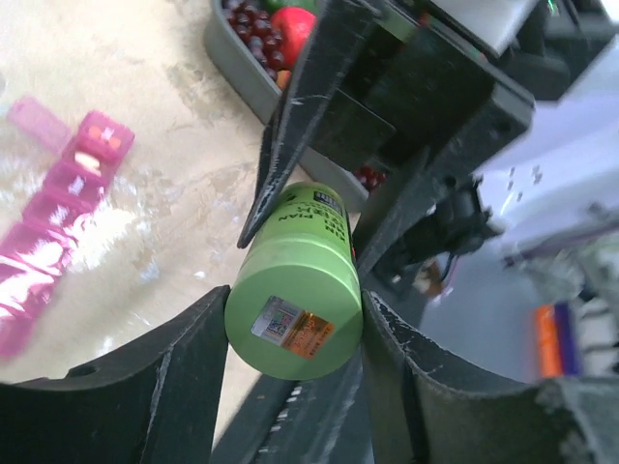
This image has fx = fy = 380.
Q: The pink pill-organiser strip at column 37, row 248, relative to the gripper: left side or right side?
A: Left.
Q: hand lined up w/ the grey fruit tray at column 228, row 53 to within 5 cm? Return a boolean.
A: False
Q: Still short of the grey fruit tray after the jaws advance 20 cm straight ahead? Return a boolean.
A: True
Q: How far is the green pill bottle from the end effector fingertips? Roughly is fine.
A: Approx. 2 cm.
